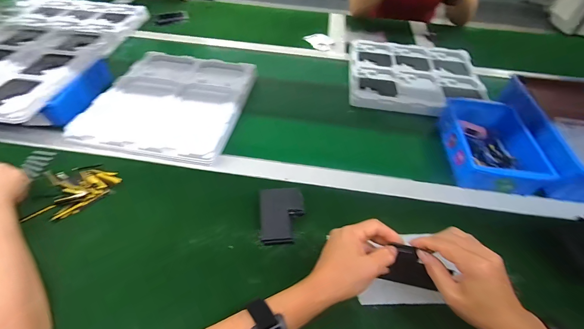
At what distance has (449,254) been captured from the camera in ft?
1.019

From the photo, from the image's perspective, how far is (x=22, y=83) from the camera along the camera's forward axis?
50.9cm

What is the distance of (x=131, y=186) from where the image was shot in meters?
0.457

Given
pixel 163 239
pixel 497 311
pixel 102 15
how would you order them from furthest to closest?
pixel 102 15, pixel 163 239, pixel 497 311

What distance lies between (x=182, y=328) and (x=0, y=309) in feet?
0.581

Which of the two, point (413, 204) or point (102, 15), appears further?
point (102, 15)

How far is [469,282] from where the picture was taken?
0.290 meters

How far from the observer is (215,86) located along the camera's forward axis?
24.48 inches

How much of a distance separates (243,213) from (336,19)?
0.809m

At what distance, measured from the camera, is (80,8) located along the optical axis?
2.748 feet

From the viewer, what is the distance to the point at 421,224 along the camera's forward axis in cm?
47.2

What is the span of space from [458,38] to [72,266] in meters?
1.359

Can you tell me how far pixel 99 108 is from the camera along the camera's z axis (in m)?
0.550

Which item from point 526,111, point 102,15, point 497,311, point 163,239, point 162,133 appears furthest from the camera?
point 102,15

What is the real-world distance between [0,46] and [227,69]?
46.6 centimetres

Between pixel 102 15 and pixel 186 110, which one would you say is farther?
pixel 102 15

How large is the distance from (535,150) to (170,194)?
2.131ft

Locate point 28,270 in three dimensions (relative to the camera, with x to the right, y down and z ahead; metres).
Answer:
(-0.306, 0.123, 0.324)

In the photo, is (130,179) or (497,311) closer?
(497,311)

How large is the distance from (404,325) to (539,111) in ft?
1.664

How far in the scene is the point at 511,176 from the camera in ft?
1.568

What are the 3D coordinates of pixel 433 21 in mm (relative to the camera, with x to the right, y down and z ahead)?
(617, -621, 1214)

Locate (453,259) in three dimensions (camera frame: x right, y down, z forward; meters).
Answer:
(0.177, 0.104, 0.306)
